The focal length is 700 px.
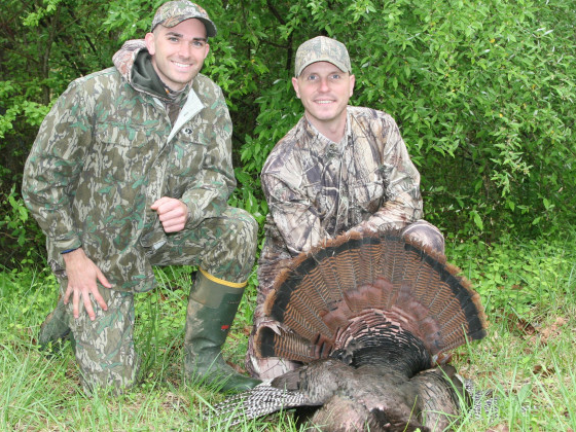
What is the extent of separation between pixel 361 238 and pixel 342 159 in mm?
850

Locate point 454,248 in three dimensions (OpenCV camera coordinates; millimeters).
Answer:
(1355, 264, 5718)

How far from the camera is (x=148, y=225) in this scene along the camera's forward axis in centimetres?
353

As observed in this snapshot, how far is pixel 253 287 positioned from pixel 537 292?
1991 millimetres

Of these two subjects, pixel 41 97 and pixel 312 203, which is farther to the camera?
pixel 41 97

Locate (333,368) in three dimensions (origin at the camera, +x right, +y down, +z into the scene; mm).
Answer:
(184, 614, 2808)

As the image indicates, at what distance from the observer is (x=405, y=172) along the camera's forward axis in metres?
3.87

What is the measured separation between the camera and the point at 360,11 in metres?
4.09

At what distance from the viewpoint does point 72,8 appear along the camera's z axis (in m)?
6.82

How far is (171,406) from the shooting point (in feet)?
10.9

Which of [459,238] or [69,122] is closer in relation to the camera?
[69,122]

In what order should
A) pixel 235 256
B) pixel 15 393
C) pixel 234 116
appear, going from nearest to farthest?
1. pixel 15 393
2. pixel 235 256
3. pixel 234 116

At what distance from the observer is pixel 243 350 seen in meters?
4.13

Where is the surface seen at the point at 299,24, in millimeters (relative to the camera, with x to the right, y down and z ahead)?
(88, -1436, 5229)

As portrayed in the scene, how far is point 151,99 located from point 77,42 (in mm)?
4136

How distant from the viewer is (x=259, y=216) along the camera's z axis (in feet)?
16.2

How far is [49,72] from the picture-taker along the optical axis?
23.2 ft

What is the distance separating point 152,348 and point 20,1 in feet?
14.2

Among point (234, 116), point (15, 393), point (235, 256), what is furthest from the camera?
point (234, 116)

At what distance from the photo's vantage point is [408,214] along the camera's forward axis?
12.4ft

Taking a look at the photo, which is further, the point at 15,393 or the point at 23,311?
the point at 23,311

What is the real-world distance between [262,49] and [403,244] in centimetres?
305

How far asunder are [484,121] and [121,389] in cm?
331
